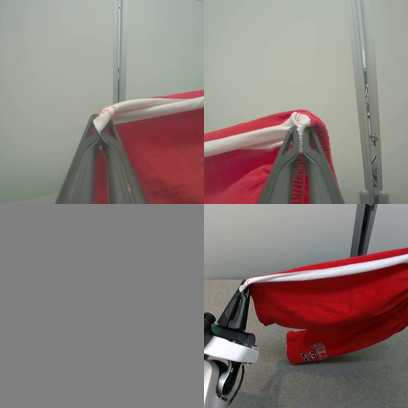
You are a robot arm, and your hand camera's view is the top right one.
Is the garment at 207,174 more distant from the camera than 0.3 meters? (yes/no)

No.

Is point 400,36 more distant from the camera than 0.3 meters? (yes/no)

Yes.

Is point 258,72 more distant from the camera than 1.4 meters? (yes/no)

No.

Is point 336,80 more distant from the camera than 0.3 meters? (yes/no)

Yes.

Is point 239,0 more distant from the camera than 0.54 meters? (yes/no)

Yes.

Is point 346,48 more distant from the camera than 0.2 meters? (yes/no)

Yes.

How far do you reckon point 320,10 is from the garment at 207,174? Tell me briefly.

The distance is about 0.626 meters.

How far into the scene is point 320,10, counting from the camera? Tell me briefly.

Its depth is about 0.592 meters.

